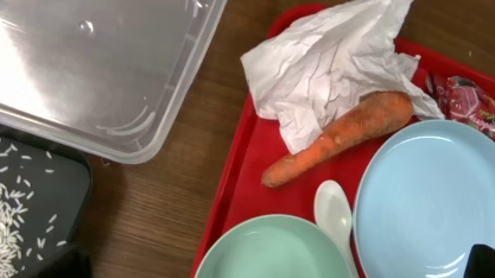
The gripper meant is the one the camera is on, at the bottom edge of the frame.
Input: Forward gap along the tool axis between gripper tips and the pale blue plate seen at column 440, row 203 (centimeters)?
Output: approx. 23 cm
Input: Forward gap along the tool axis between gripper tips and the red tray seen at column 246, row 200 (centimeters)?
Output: approx. 19 cm
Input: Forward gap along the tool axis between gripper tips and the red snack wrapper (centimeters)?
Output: approx. 28 cm
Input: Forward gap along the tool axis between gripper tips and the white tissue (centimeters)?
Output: approx. 25 cm
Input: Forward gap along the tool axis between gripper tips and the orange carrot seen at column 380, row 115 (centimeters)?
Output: approx. 23 cm
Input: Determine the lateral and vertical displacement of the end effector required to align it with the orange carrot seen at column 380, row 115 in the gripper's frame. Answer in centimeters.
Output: right: 8 cm; down: 6 cm
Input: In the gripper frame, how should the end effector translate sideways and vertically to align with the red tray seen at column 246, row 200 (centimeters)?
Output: left: 3 cm; down: 12 cm
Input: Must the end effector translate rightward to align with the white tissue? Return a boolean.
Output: true
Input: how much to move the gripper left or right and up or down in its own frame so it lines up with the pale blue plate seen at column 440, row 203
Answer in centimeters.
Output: right: 15 cm; down: 15 cm
